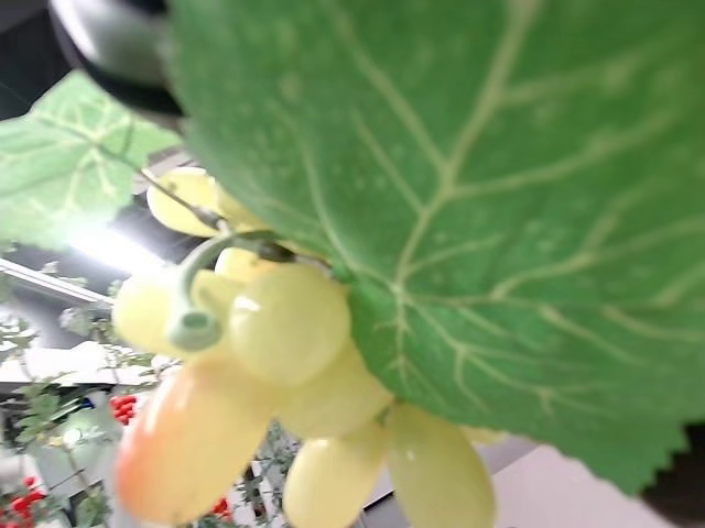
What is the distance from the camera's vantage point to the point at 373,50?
0.04m

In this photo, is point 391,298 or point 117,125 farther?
point 117,125

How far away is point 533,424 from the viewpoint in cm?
6.6

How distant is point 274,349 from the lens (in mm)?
68

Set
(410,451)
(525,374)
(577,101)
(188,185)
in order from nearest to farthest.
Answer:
1. (577,101)
2. (525,374)
3. (410,451)
4. (188,185)

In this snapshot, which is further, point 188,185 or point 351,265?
point 188,185

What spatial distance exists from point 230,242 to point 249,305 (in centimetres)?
2.2

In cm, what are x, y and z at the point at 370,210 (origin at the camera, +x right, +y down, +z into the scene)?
(0.0, -1.0, 5.1)

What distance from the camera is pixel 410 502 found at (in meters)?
0.08

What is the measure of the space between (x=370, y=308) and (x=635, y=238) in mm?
43

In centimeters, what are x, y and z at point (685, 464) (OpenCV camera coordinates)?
(6.5, 3.9, 6.8)

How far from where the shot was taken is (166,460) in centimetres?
6.9

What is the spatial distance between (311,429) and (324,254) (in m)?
0.04

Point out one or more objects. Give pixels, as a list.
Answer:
- grape stem (185, 283)

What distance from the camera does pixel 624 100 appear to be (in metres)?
0.03

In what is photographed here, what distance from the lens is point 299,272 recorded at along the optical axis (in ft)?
0.24

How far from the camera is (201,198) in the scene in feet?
0.35

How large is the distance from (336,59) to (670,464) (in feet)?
0.31
